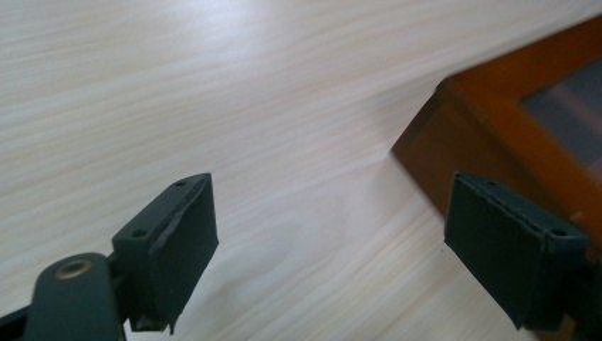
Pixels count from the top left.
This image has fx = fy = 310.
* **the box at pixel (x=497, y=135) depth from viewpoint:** 12.7 cm
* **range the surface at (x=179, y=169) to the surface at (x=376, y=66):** 15.3 cm
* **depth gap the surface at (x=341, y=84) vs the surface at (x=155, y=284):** 14.5 cm
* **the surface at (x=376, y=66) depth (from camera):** 22.2 cm
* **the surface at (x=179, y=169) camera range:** 16.0 cm
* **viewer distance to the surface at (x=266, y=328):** 13.2 cm
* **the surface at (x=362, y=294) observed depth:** 14.5 cm
